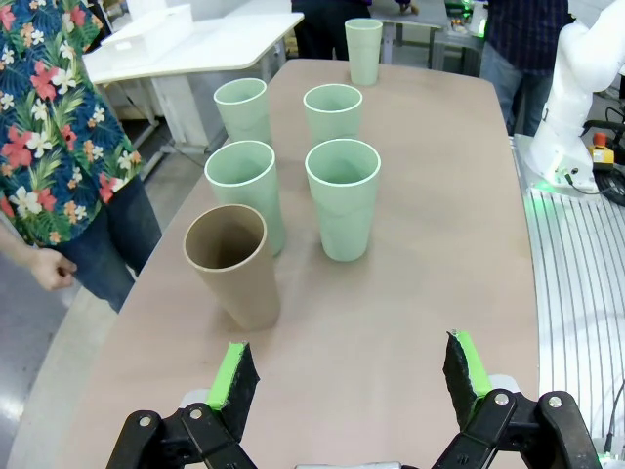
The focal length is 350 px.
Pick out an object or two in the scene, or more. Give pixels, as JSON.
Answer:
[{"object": "brown cup", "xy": [232, 265]}]

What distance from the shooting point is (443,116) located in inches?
29.08

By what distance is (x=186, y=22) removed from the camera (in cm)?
126.4

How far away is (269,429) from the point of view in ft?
1.22

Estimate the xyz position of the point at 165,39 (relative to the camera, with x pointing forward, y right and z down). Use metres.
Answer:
(1.171, -0.592, -0.803)

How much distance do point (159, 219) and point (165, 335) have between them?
160.7 centimetres

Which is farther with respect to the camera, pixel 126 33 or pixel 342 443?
pixel 126 33

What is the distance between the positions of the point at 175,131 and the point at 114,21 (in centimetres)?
104.1

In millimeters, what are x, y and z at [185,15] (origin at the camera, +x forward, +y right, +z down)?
(1238, -553, -971)

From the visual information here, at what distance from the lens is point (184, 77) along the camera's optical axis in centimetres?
190.4

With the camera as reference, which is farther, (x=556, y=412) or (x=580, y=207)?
(x=580, y=207)

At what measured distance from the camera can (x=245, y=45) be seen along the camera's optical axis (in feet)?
3.74

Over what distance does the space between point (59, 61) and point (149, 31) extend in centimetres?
73.6

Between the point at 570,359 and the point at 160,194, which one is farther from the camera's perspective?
the point at 160,194

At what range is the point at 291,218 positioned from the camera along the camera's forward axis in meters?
0.57

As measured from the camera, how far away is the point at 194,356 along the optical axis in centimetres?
43.5

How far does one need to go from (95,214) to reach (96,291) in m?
0.27

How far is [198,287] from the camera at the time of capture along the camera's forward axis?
50.4cm
